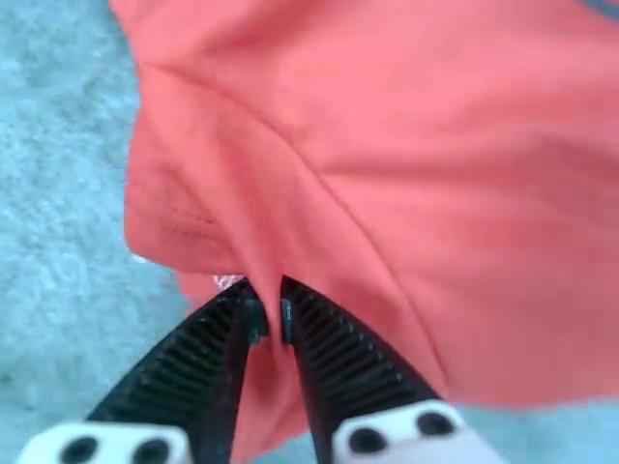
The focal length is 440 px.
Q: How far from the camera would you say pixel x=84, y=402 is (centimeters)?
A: About 16.6 cm.
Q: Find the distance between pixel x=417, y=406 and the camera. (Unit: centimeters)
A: About 8.1 cm.
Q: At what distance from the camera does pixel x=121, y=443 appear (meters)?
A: About 0.072 m.
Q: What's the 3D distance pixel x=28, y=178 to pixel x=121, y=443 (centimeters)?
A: About 8.9 cm.
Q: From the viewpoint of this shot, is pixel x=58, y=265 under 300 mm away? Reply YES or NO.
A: YES.
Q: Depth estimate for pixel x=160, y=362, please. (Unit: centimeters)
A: About 9.4 cm.
